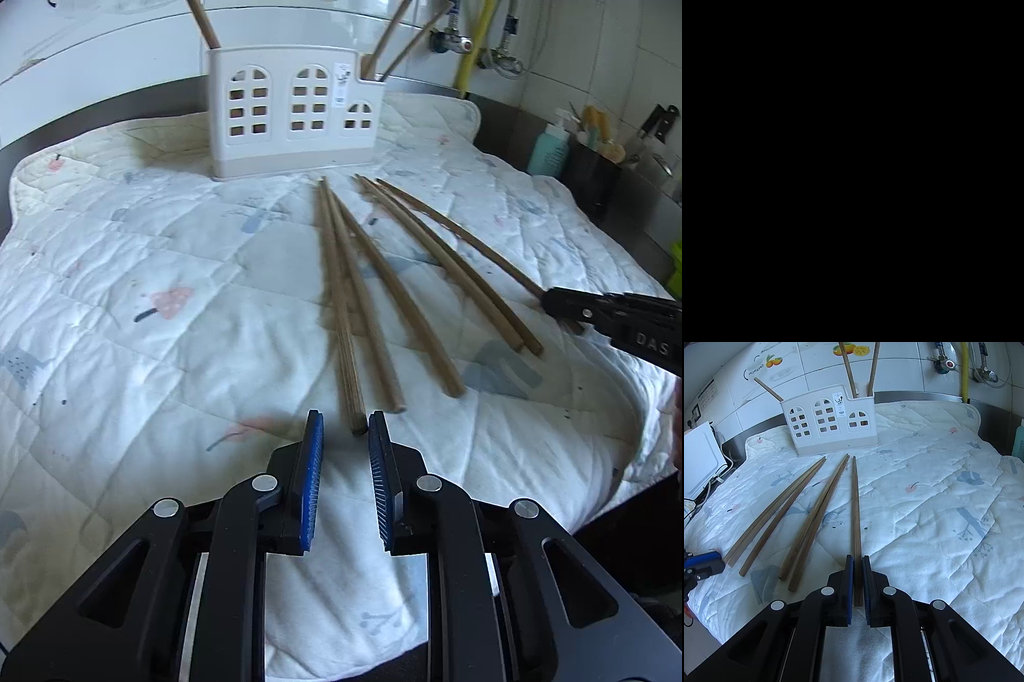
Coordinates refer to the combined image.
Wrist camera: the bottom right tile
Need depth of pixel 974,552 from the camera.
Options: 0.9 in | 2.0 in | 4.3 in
4.3 in
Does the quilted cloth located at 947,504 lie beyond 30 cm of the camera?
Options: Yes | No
No
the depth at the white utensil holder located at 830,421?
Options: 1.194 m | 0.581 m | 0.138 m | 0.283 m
0.283 m
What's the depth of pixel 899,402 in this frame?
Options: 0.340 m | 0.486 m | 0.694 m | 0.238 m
0.340 m
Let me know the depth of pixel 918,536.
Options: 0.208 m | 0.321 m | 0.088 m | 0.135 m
0.135 m
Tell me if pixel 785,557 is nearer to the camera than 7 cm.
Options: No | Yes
No
